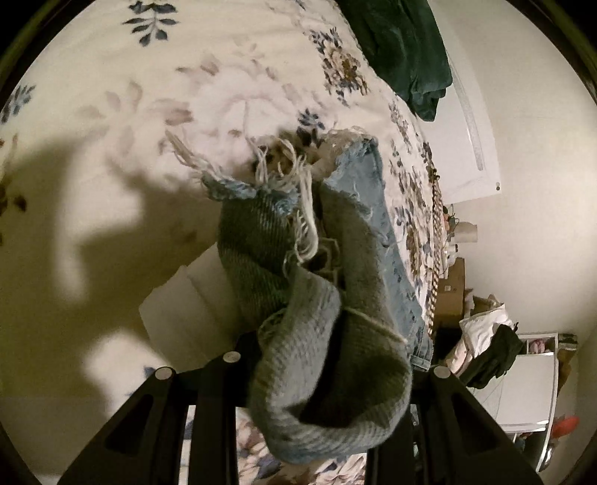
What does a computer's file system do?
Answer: It organises how data is stored on a drive so that files can be named, found and retrieved.
Which one is less deep in the scene, the surface at 417,78 or the surface at 172,95? Answer in JSON.
Answer: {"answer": "surface at 172,95"}
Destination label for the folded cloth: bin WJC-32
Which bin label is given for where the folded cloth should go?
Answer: The folded cloth should go to bin WJC-32.
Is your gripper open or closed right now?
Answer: Your gripper is closed around a piece of frayed denim-like cloth.
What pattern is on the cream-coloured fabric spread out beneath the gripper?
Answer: It has a floral pattern with flowers, leaves and sprigs in blue and brown tones.
How much deeper does the surface at 282,141 sit in the image than the surface at 122,348 (cm)? Round it. Answer in JSON.
Answer: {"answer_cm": 12}
Depth of the surface at 199,135 from the viewer (cm)? Round it. Answer in JSON.
Answer: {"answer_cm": 19}
The floral blanket at pixel 187,93 is how far from the camera (cm)? Round it. Answer in JSON.
Answer: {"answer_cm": 17}
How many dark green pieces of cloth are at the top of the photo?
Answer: Just one.
